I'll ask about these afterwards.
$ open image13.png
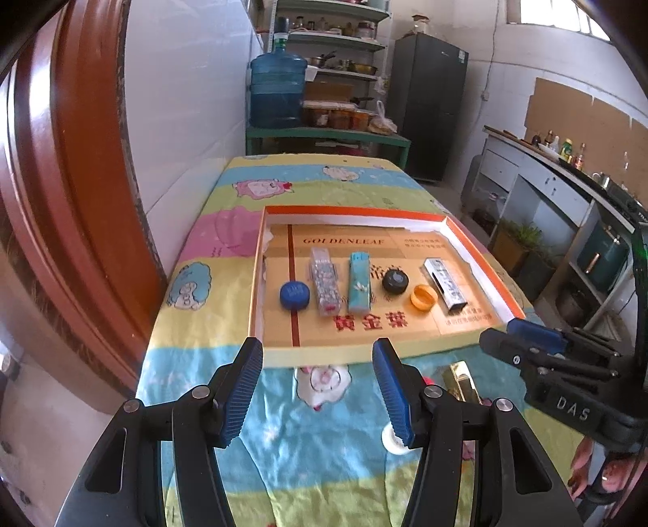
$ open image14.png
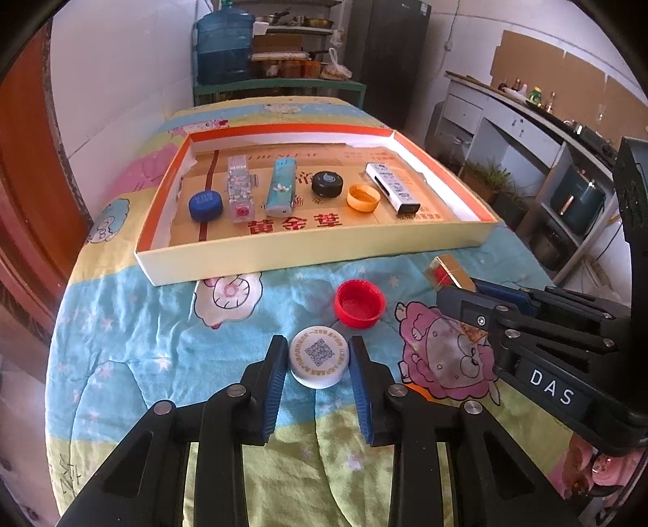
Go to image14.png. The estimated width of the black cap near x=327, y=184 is 30 mm.
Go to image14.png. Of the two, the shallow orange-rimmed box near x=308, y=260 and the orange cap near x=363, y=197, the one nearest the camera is the shallow orange-rimmed box.
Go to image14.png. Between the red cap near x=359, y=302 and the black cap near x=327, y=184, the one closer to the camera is the red cap.
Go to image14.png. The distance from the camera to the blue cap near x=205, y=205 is 184 mm.
